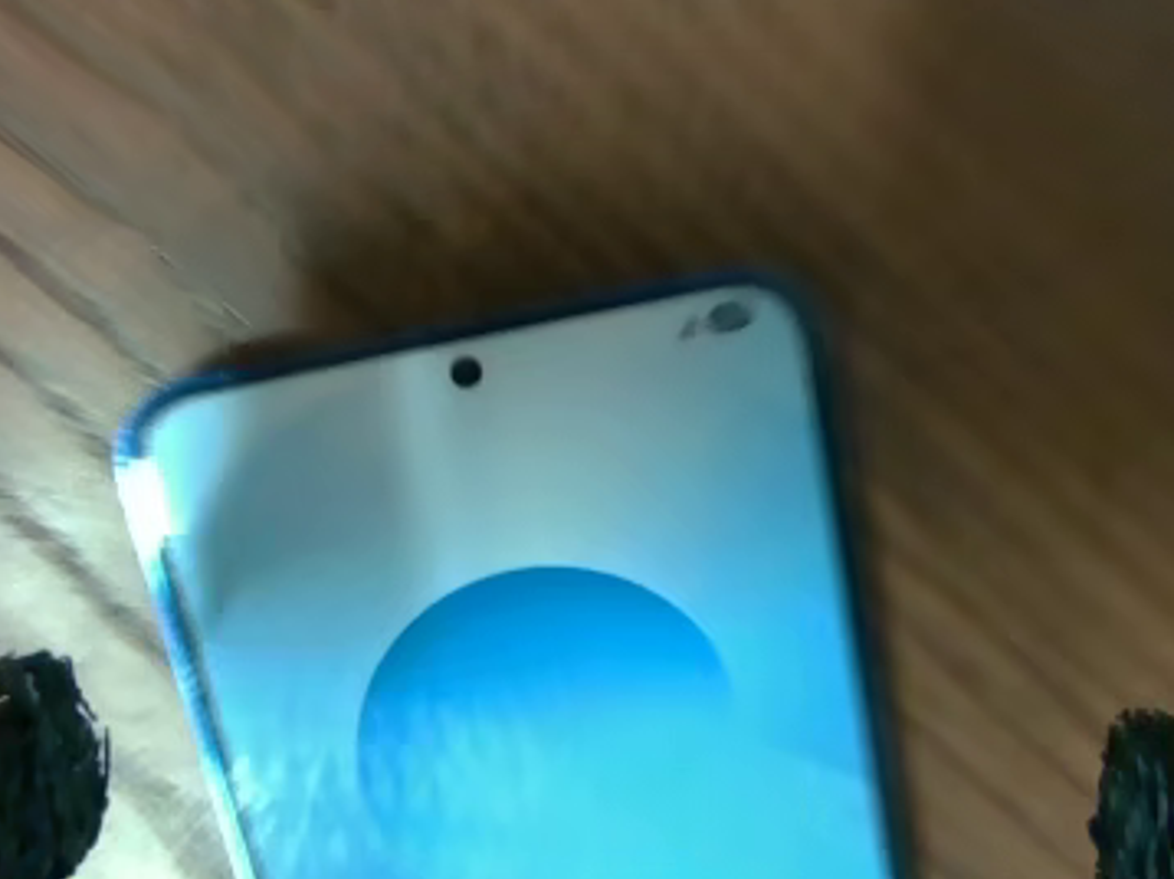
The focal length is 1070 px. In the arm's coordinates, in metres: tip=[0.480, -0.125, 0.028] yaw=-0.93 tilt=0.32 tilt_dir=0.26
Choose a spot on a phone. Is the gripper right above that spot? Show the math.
Phone: pixel (493, 526)
Going straight down, the gripper lands at: (561, 653)
Error right in the picture ≈ -0.007 m
Error up in the picture ≈ 0.015 m
Picture right, in the arm's axes = (cos(yaw), sin(yaw)) = (cos(-0.93), sin(-0.93)) = (0.598, -0.802)
Picture up, in the arm's axes = (-sin(yaw), cos(yaw)) = (0.802, 0.598)
Move = error right × picture right + error up × picture up = -0.007 × (0.598, -0.802) + 0.015 × (0.802, 0.598) = (0.008, 0.015) m
Target = tip + move = (0.480, -0.125) + (0.008, 0.015) = (0.488, -0.110) m
Length of the move = √(0.008² + 0.015²) = 0.017 m
Lined up (within 0.02 m)? 0.017 < 0.02, so yes
